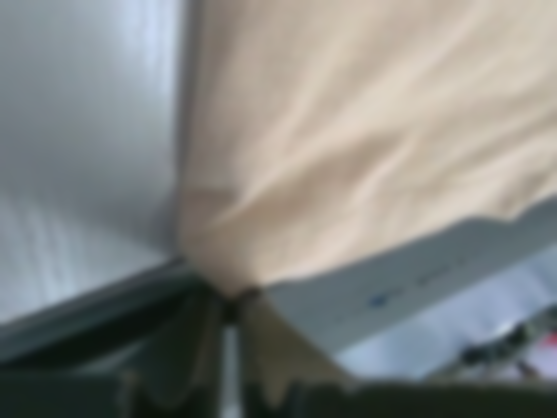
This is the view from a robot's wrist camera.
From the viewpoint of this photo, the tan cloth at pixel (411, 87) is 5 inches away.
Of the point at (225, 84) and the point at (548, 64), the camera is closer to the point at (225, 84).
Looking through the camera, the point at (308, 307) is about 8 inches away.
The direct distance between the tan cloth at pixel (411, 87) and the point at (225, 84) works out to 2 inches.
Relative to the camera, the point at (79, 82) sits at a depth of 3 inches.
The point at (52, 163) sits 3 inches from the camera.
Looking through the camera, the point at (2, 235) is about 4 inches away.
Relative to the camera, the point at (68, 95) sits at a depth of 3 inches.
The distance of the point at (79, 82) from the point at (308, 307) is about 6 inches.
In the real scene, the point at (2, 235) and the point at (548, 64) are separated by 5 inches, point to point.
